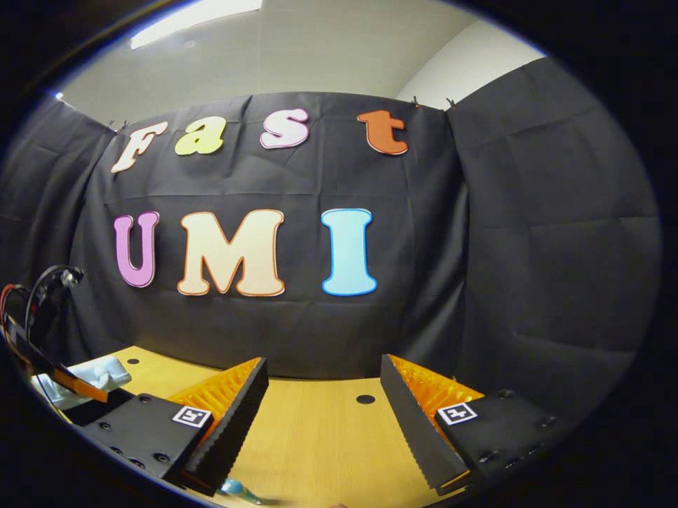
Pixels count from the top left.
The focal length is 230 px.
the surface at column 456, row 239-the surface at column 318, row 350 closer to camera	the surface at column 318, row 350
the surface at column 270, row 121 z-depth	773 millimeters
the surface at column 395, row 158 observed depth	806 millimeters
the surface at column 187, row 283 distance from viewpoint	624 millimeters
